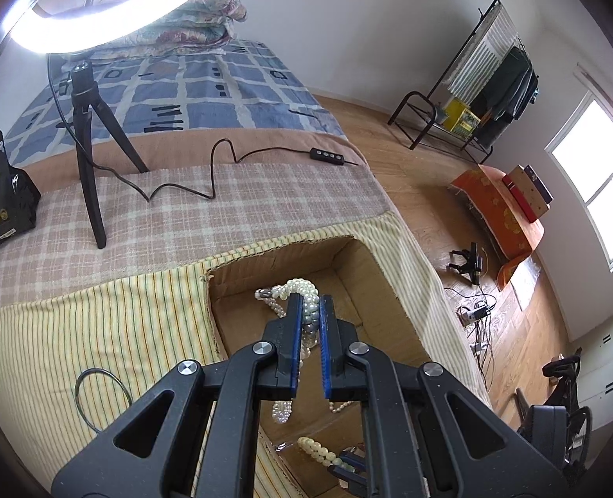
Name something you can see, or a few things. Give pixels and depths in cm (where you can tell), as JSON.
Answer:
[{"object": "black pouch", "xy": [11, 200]}, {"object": "ring-light tripod", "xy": [87, 150]}, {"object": "twisted white pearl necklace", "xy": [308, 306]}, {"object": "open cardboard box", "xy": [387, 290], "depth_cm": 24.1}]

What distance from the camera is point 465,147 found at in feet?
7.744

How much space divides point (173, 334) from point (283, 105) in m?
0.561

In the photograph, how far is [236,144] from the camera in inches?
14.49

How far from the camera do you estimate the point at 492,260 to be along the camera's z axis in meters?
1.202

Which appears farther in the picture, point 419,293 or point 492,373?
point 492,373

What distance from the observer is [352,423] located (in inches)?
7.94

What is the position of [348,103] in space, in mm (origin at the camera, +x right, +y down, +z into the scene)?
(320, -1099, 1574)

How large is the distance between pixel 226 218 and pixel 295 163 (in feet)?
0.569

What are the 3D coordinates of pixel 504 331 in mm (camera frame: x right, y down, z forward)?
(1054, 459, 908)

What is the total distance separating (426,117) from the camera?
1.431m

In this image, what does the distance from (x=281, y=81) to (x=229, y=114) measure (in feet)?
1.166

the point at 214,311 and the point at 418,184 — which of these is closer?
the point at 214,311

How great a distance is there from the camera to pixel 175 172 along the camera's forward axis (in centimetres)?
29.3

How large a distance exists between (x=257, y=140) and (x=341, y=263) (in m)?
0.271

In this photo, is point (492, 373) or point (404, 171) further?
point (404, 171)

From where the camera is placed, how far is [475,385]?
283 millimetres

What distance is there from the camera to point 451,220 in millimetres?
1207
